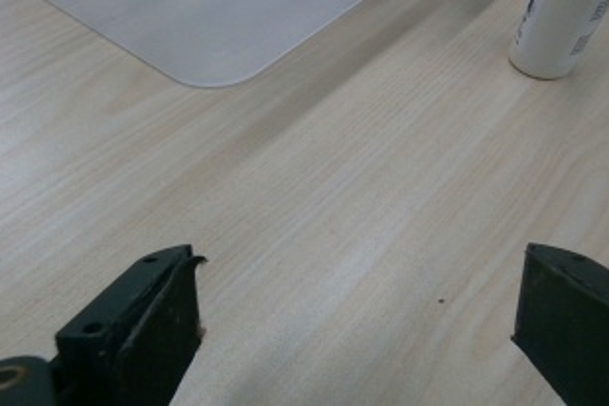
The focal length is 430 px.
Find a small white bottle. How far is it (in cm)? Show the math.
Pixel: (558, 24)
Endpoints: (523, 20), (586, 44)
Size in pixels = sqrt((586 - 523)^2 + (44 - 20)^2) = 67 px
Real size: about 3.0 cm
Depth = focal length * real size / size in pixels = 430 * 3.0 / 67 = 19.3 cm
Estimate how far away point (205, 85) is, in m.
0.201
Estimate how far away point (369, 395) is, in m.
0.127
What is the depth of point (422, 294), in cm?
14.5
